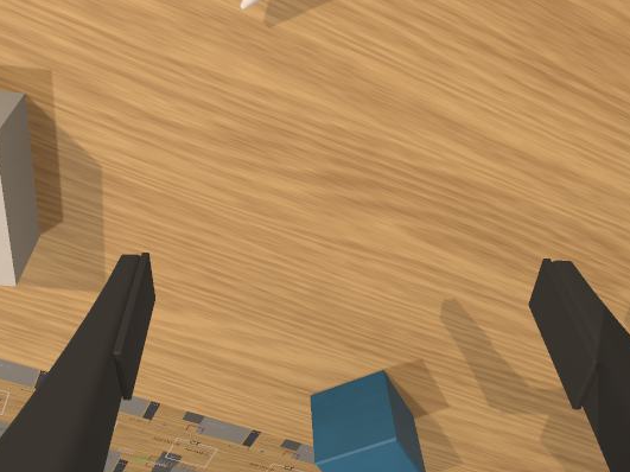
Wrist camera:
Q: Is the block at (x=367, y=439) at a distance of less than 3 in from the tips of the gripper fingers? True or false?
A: False
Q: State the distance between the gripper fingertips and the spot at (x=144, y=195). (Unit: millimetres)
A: ~141 mm
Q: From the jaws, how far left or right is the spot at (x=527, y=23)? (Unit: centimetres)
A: 6.4 cm right
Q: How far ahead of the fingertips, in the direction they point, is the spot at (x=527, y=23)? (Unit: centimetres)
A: ~11.6 cm
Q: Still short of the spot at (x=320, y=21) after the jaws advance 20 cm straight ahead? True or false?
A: False
